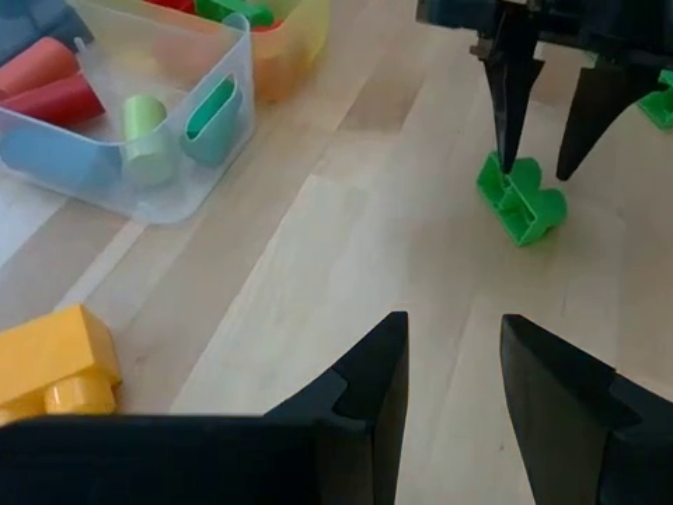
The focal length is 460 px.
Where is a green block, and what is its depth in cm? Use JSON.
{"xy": [530, 208], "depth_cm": 30.0}
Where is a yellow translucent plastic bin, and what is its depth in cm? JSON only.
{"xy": [288, 46], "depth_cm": 34.5}
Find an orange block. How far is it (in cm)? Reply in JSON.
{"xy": [38, 371], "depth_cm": 21.6}
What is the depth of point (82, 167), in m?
0.263
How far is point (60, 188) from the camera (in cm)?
29.9
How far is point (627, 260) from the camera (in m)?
0.321
